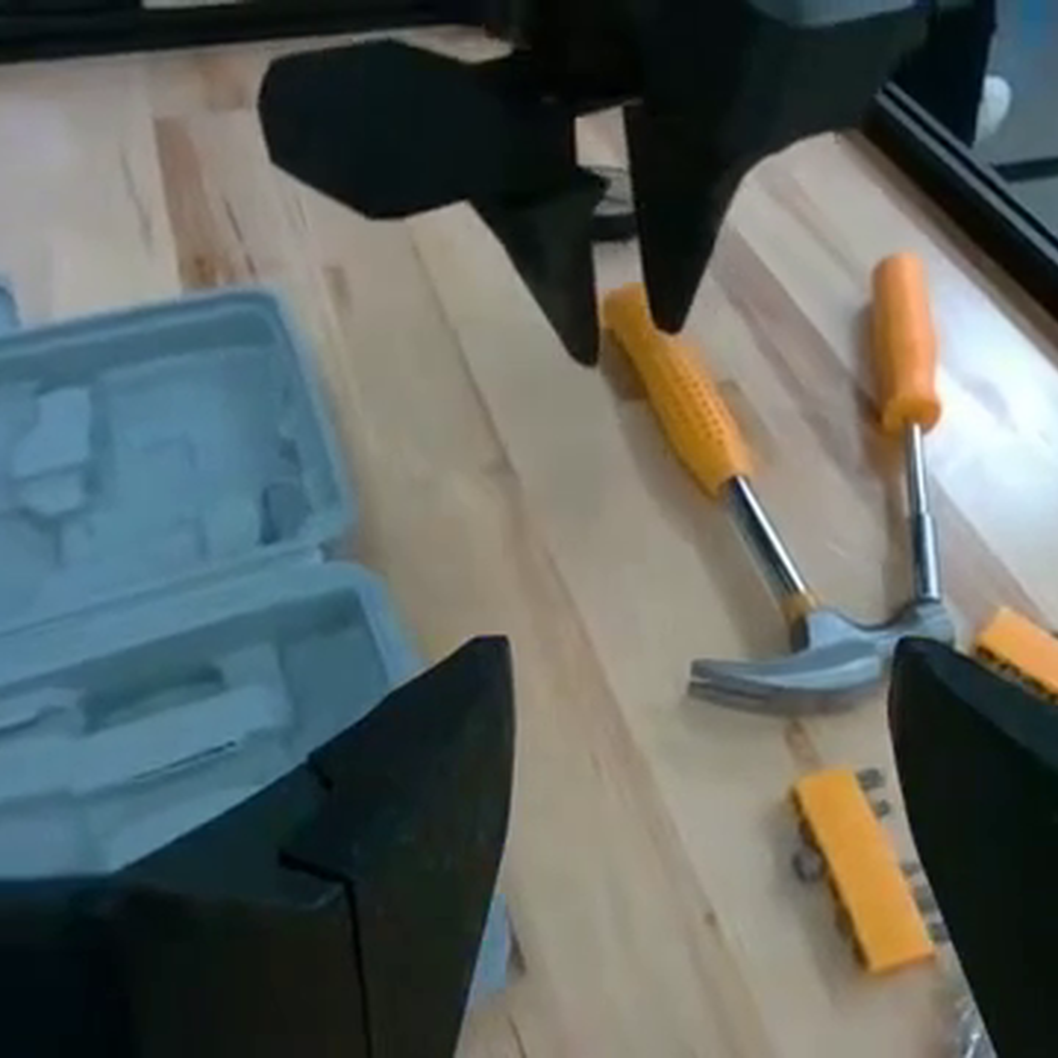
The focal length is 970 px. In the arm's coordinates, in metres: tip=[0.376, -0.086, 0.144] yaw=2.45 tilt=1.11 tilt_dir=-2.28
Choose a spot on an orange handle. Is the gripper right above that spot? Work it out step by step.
Orange handle: at (683, 395)
Going straight down, the gripper lands at: (652, 1051)
Error right in the picture ≈ 0.009 m
Error up in the picture ≈ 0.199 m
Picture right, in the arm's axes = (cos(yaw), sin(yaw)) = (cos(2.45), sin(2.45)) = (-0.770, 0.638)
Picture up, in the arm's axes = (-sin(yaw), cos(yaw)) = (-0.638, -0.770)
Move = error right * picture right + error up * picture up = 0.009 * (-0.770, 0.638) + 0.199 * (-0.638, -0.770) = (-0.134, -0.147) m
Target = tip + move = (0.376, -0.086) + (-0.134, -0.147) = (0.242, -0.233) m
Length of the move = sqrt((-0.134)^2 + (-0.147)^2) = 0.199 m
Lined up (within 0.02 m)? 0.199 >= 0.02, so no
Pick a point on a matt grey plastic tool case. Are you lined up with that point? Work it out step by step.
Matt grey plastic tool case: at (42, 633)
Going straight down, the gripper lands at: (652, 1051)
Error right in the picture ≈ -0.160 m
Error up in the picture ≈ 0.087 m
Picture right, in the arm's axes = (cos(yaw), sin(yaw)) = (cos(2.45), sin(2.45)) = (-0.770, 0.638)
Picture up, in the arm's axes = (-sin(yaw), cos(yaw)) = (-0.638, -0.770)
Move = error right * picture right + error up * picture up = -0.160 * (-0.770, 0.638) + 0.087 * (-0.638, -0.770) = (0.068, -0.169) m
Target = tip + move = (0.376, -0.086) + (0.068, -0.169) = (0.444, -0.255) m
Length of the move = sqrt(0.068^2 + (-0.169)^2) = 0.182 m
Lined up (within 0.02 m)? 0.182 >= 0.02, so no
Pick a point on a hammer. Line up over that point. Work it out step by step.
Hammer: at (812, 680)
Going straight down, the gripper lands at: (652, 1051)
Error right in the picture ≈ 0.042 m
Error up in the picture ≈ 0.088 m
Picture right, in the arm's axes = (cos(yaw), sin(yaw)) = (cos(2.45), sin(2.45)) = (-0.770, 0.638)
Picture up, in the arm's axes = (-sin(yaw), cos(yaw)) = (-0.638, -0.770)
Move = error right * picture right + error up * picture up = 0.042 * (-0.770, 0.638) + 0.088 * (-0.638, -0.770) = (-0.088, -0.041) m
Target = tip + move = (0.376, -0.086) + (-0.088, -0.041) = (0.288, -0.127) m
Length of the move = sqrt((-0.088)^2 + (-0.041)^2) = 0.097 m
Lined up already (within 0.02 m)? 0.097 >= 0.02, so no
